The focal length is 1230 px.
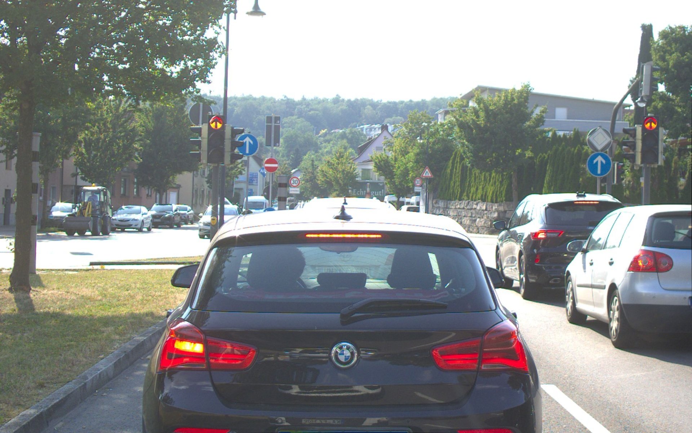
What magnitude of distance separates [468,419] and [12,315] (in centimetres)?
1063

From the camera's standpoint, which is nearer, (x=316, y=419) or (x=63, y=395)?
(x=316, y=419)

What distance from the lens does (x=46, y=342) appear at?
11.6 meters

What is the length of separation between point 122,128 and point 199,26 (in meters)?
59.6

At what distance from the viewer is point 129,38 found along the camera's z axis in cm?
1643

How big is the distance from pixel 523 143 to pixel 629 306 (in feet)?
163

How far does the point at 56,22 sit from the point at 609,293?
286 inches

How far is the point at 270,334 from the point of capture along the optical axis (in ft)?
16.2

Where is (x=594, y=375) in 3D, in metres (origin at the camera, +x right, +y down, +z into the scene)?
(2.16, 1.40, 10.68)

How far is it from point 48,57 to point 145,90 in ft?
5.50

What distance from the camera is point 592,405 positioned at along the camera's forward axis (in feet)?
30.1

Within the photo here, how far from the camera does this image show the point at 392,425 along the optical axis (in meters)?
4.84

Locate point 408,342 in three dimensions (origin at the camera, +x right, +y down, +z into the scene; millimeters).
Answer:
(258, 512, 4888)

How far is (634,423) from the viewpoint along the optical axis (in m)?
8.52

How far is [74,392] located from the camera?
29.4 ft

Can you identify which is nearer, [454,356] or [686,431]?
[454,356]

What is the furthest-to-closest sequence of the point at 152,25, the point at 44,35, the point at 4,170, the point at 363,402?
the point at 4,170
the point at 152,25
the point at 44,35
the point at 363,402

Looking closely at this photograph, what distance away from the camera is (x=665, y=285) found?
12.0 meters

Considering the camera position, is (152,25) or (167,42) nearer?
(167,42)

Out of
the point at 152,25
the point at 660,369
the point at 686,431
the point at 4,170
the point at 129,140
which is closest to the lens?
the point at 686,431

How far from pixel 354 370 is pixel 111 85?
11.7 metres

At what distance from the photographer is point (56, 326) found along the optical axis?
13.2 metres

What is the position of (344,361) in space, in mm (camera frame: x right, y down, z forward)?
(3, 588, 4915)
